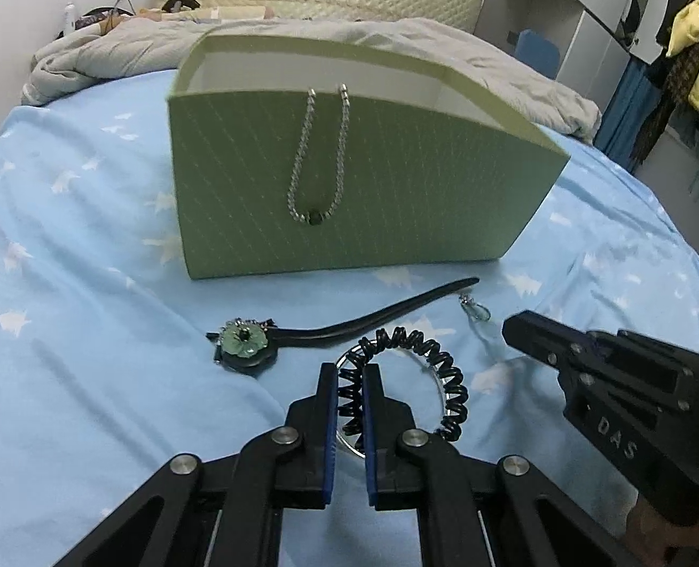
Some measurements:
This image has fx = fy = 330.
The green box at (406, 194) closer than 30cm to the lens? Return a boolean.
True

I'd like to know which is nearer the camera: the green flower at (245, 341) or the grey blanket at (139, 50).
The green flower

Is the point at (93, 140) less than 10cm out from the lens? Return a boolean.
False

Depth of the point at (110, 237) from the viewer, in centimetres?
~17.6cm

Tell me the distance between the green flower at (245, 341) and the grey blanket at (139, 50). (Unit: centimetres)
~61.0cm

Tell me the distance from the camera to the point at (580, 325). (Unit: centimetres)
~21.5cm

